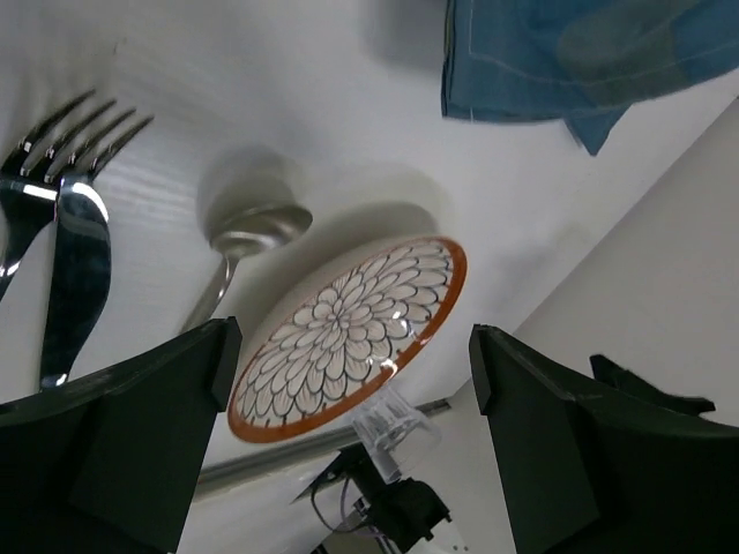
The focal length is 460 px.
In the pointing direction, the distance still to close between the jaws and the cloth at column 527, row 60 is 152 millimeters.
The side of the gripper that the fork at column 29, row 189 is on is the left.
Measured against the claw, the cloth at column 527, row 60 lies right.
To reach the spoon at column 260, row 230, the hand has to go left.
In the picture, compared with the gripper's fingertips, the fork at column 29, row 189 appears higher.
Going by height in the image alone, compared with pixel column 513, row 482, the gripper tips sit higher.
